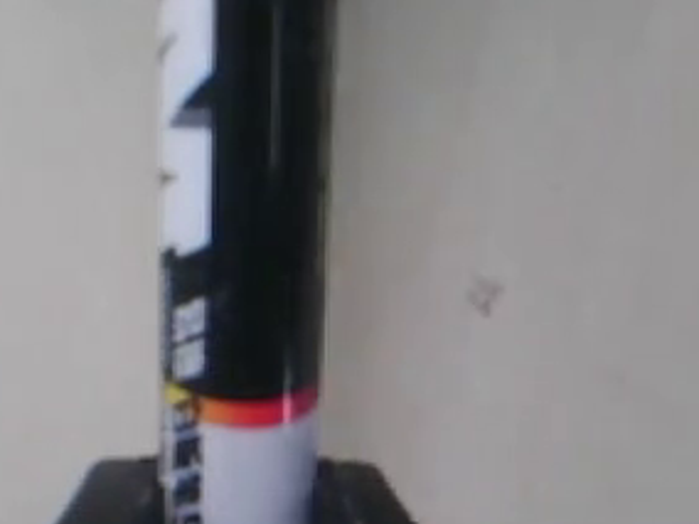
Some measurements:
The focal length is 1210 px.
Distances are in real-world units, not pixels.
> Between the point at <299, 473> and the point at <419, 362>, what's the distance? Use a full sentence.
A string stretched from the point at <299, 473> to the point at <419, 362> would measure 0.046 meters.
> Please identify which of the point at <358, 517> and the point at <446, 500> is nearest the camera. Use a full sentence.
Comparing the point at <358, 517> and the point at <446, 500>, the smaller distance from the camera belongs to the point at <358, 517>.
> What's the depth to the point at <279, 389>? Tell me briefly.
The point at <279, 389> sits 0.093 meters from the camera.
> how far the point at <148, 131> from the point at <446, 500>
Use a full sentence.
The segment joining the point at <148, 131> and the point at <446, 500> has a length of 0.058 meters.
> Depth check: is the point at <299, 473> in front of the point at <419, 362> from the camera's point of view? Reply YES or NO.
YES
